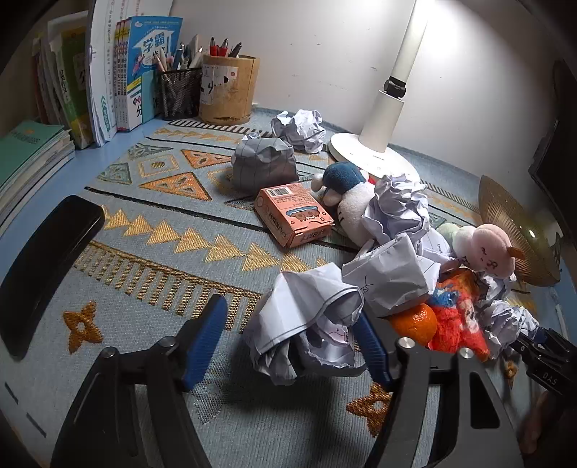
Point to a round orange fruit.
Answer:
(415,320)

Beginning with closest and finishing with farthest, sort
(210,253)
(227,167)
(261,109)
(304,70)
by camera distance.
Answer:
(210,253) < (227,167) < (304,70) < (261,109)

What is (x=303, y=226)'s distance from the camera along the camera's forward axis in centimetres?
16.4

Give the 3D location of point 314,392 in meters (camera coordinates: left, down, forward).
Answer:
(-0.016, 0.088, 0.106)

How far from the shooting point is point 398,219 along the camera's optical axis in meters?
0.132

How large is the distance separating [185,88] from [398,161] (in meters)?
0.388

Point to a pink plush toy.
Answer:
(487, 252)

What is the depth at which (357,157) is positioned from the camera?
0.286 m

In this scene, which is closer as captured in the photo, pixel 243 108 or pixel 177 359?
pixel 177 359

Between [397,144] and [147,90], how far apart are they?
48.7cm

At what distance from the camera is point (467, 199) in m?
0.353

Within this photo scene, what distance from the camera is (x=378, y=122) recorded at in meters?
0.292

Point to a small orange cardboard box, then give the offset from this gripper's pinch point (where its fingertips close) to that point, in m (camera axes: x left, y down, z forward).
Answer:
(294,214), offset (-0.007, -0.055, 0.040)

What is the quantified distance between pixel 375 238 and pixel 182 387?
0.143 metres

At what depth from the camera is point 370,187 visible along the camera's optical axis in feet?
0.593

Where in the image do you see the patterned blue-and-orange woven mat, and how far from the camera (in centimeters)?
(152, 252), 14.5 centimeters

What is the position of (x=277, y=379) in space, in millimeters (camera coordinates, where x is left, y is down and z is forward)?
(3, 57, 78)

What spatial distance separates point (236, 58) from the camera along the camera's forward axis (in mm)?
239

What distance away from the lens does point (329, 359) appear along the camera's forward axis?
82mm

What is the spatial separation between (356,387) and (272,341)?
8.0 cm

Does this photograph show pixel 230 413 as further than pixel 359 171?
No
